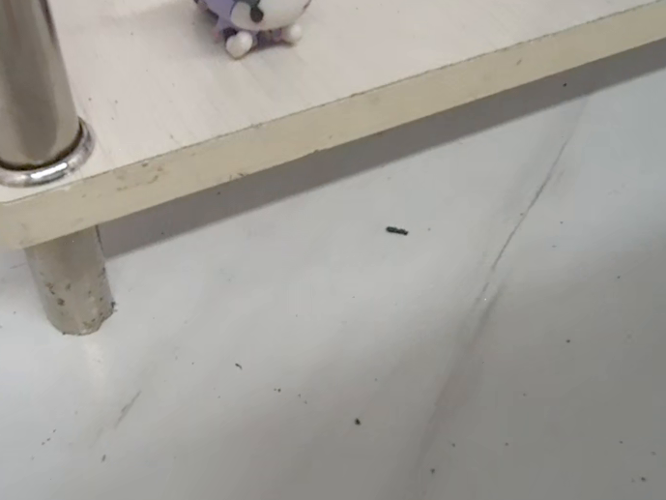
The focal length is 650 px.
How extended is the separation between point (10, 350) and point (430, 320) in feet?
0.46

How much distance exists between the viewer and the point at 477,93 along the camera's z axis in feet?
0.73

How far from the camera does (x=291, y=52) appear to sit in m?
0.21

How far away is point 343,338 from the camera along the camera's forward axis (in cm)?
21.8

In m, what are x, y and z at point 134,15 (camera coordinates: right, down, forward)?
(-0.070, -0.076, 0.219)

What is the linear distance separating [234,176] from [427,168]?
11.4 cm

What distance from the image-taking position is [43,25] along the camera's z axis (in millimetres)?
143

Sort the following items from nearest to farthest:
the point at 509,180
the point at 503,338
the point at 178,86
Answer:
the point at 178,86
the point at 503,338
the point at 509,180

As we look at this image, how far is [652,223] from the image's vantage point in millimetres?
269

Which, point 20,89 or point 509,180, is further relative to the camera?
point 509,180

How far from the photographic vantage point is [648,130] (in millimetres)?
310

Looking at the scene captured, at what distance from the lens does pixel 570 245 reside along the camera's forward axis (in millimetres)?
258

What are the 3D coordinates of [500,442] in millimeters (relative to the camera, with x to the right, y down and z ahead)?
(46, 52, 200)

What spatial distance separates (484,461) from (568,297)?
0.232 feet

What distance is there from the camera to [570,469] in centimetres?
19.7

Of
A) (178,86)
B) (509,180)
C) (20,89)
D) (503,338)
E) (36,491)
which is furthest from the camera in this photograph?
(509,180)

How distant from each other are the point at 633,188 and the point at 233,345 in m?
0.17

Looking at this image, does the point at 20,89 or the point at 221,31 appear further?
the point at 221,31

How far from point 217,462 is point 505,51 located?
0.485ft

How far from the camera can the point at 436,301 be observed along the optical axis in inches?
9.17

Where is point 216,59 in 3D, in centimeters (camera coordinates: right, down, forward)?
(-3.8, -5.6, 20.3)

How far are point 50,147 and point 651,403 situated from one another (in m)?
0.19

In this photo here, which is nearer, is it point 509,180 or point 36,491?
point 36,491
